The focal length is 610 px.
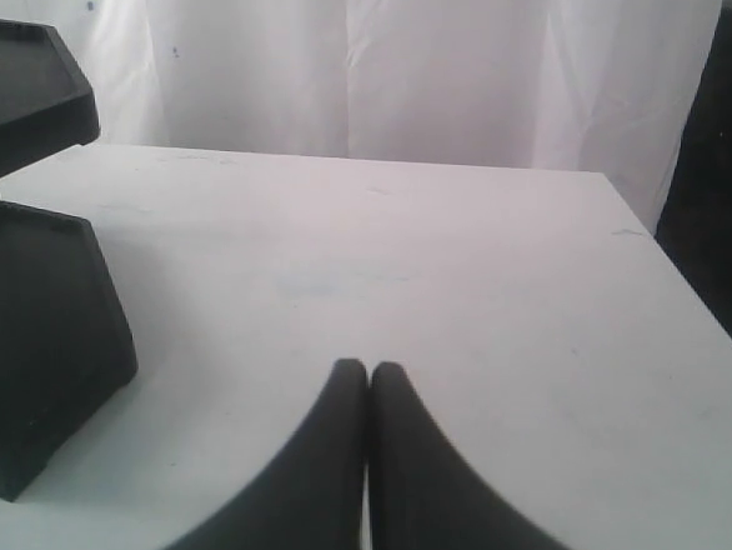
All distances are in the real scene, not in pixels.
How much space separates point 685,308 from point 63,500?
455 millimetres

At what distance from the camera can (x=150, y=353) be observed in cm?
42.4

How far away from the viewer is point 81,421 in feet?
1.18

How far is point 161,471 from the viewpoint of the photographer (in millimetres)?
340

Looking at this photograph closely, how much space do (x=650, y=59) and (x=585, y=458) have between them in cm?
60.8

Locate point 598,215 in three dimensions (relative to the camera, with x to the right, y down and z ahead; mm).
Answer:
(243, -62, 643)

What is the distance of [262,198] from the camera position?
648 millimetres

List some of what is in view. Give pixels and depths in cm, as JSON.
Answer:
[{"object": "white curtain", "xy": [407, 56], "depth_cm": 79.3}]

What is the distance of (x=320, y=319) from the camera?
1.525 ft

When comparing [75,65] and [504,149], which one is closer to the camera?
[75,65]

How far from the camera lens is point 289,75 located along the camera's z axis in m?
0.82

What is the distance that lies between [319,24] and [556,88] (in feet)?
1.05

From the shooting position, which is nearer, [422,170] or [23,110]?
[23,110]

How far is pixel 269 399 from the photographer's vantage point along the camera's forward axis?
1.280ft

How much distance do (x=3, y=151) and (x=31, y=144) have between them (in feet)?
0.05

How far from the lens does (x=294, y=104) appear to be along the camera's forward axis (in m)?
0.85

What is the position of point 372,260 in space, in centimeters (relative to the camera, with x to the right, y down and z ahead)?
(0.6, -1.3, 54.5)

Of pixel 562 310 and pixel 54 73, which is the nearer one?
pixel 54 73
